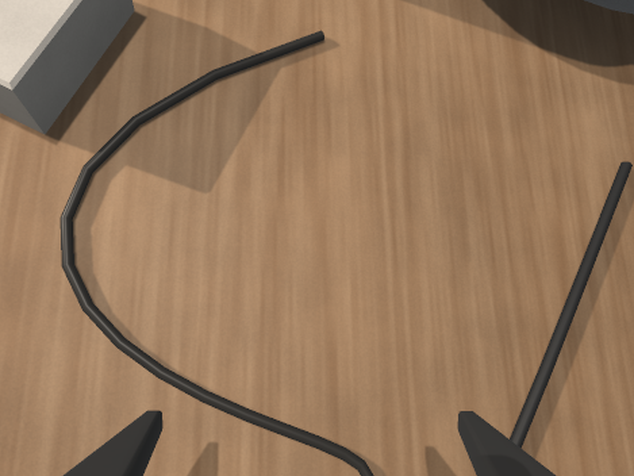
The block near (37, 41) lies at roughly 15 cm from the camera.
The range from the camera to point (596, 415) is 18 cm.
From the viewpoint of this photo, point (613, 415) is 18 cm away.
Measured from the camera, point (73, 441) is 15 cm away.
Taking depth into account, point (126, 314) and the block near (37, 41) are 9 cm apart.
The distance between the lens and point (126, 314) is 16 cm.
